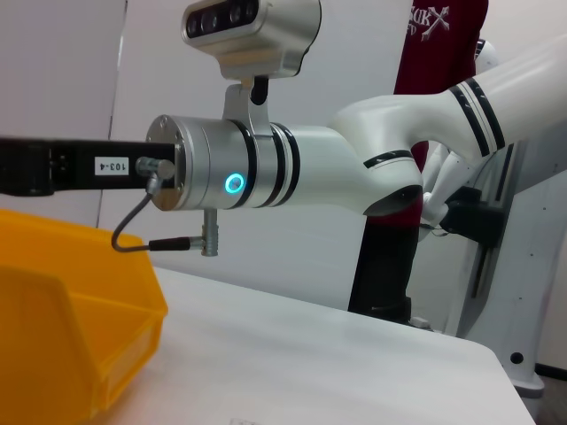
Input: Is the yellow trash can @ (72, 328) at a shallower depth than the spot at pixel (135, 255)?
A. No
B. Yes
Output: B
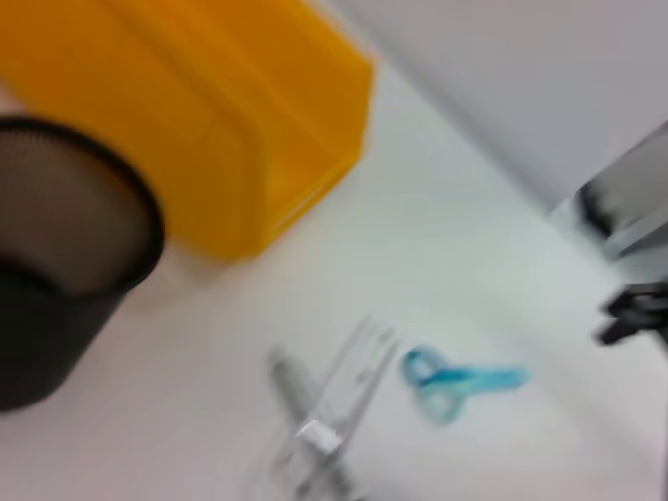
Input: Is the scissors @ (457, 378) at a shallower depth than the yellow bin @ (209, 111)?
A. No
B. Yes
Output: A
